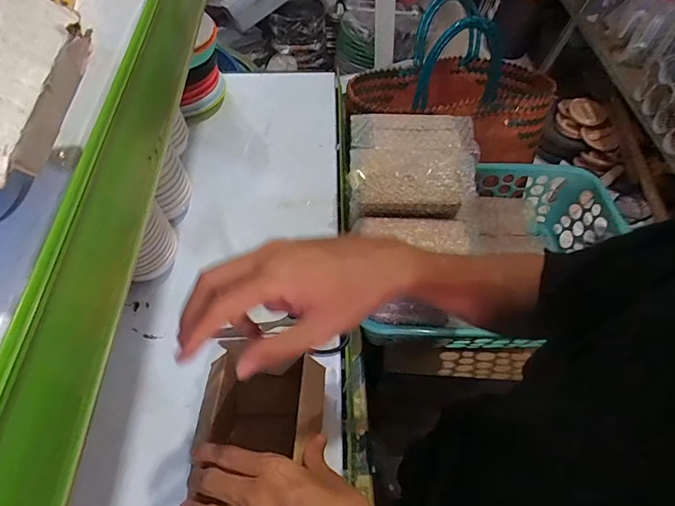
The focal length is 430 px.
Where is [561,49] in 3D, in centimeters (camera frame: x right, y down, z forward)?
(107.5, -97.5, 204.3)

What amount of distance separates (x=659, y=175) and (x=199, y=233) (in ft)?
6.58

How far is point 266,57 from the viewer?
1.88 meters

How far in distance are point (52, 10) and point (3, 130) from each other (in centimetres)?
5.1

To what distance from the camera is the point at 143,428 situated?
453 mm

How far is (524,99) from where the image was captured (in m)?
0.76

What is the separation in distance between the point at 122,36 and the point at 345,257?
172 millimetres

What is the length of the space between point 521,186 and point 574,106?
1.56m

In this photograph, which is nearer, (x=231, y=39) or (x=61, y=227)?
(x=61, y=227)

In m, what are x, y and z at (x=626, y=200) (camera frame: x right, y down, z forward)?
(1.256, -0.229, 1.856)

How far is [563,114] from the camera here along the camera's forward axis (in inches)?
79.88

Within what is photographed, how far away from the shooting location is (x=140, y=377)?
483 millimetres

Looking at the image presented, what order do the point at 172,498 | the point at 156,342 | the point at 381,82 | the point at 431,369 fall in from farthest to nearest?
the point at 381,82 → the point at 431,369 → the point at 156,342 → the point at 172,498

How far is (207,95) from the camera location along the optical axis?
69.9cm

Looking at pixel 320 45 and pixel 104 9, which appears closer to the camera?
pixel 104 9

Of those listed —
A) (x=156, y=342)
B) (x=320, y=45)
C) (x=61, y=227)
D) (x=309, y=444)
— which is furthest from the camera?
(x=320, y=45)

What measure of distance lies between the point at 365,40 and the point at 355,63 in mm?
159

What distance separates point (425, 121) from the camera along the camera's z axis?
637 millimetres

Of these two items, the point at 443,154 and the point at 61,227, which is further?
the point at 443,154

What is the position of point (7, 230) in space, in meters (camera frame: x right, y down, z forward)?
(-0.113, -0.008, 0.146)

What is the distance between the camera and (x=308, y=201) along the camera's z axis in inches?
23.94

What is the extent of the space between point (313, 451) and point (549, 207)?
26.53 inches

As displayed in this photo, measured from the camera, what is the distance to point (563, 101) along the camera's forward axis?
6.656 ft
